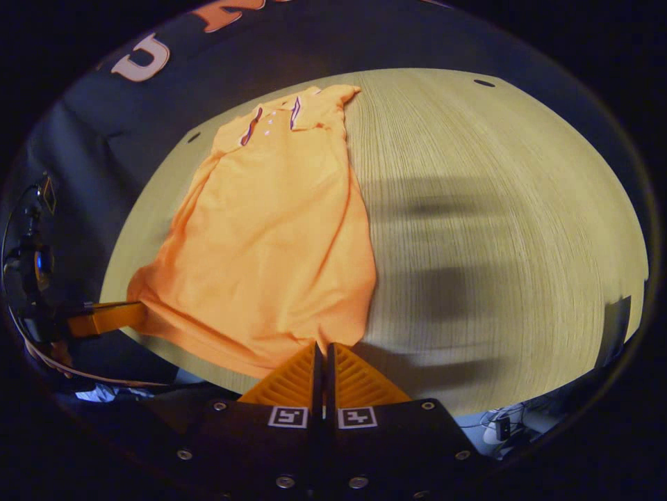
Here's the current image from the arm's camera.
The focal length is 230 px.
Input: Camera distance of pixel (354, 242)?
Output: About 17.2 cm
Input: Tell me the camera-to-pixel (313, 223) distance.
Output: About 18.9 cm
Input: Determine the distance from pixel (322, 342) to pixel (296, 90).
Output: About 63.7 cm
